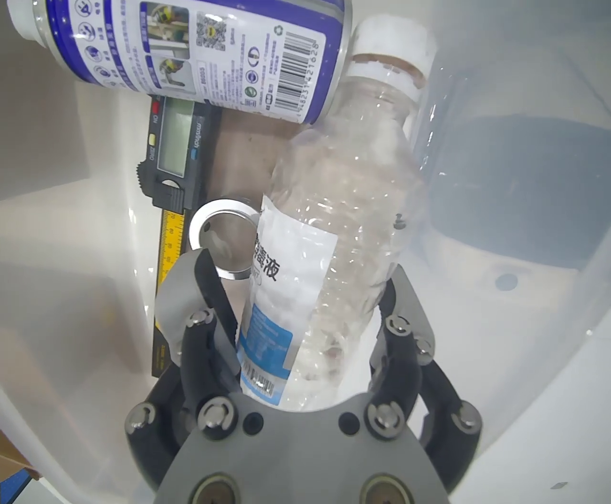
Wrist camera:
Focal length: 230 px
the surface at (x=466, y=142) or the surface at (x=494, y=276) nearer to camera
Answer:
surface at (x=466, y=142)
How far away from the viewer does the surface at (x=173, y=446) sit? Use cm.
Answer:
6.2
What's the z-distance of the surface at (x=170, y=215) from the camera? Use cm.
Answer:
14.2
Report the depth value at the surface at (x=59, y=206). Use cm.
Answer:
12.9
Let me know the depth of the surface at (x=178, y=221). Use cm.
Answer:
14.3
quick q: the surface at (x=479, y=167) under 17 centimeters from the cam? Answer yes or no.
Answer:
yes
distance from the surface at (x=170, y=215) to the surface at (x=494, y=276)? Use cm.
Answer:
21.9
